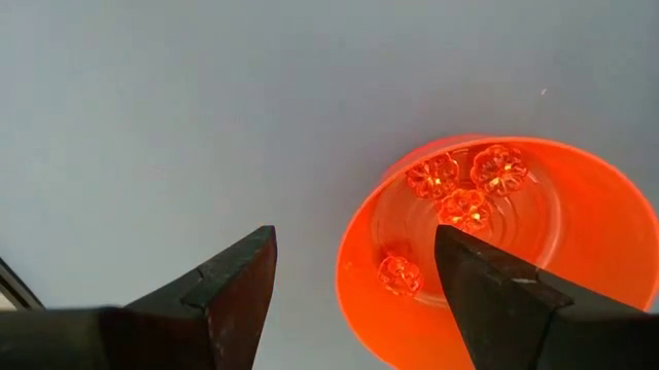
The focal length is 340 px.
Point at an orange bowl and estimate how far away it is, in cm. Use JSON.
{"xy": [577, 195], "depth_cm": 14.1}
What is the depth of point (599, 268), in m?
0.138
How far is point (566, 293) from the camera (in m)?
0.061
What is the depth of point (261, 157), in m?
0.175
